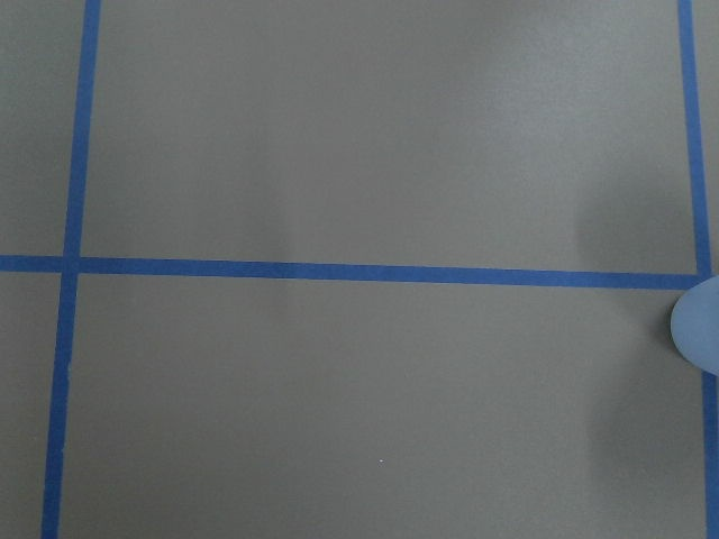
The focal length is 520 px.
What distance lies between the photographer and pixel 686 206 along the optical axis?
1.114 feet

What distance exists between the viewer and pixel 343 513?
31.2 cm

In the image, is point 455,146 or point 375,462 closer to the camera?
point 375,462

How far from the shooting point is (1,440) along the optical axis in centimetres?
30.9

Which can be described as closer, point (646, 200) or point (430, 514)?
point (430, 514)

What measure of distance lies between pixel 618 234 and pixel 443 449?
0.580ft

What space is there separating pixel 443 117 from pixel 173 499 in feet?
0.95

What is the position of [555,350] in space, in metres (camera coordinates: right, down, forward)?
(0.122, 0.049, 0.327)

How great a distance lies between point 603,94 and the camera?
345 mm

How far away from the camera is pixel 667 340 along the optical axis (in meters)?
0.33

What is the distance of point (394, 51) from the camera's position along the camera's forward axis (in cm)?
34.3

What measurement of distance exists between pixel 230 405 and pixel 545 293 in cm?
20.7

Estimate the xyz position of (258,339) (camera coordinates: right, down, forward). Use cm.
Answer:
(-6.2, 4.1, 32.1)

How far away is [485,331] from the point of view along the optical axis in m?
0.33

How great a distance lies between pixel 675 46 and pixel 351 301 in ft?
0.91

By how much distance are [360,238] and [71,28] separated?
0.23 metres

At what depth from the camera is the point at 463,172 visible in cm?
33.6

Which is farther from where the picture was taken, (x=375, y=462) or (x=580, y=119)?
(x=580, y=119)

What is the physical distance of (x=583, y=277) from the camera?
1.091ft

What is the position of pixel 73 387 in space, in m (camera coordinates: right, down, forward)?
(-0.172, 0.069, 0.314)

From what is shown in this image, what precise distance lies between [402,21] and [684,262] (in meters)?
0.24
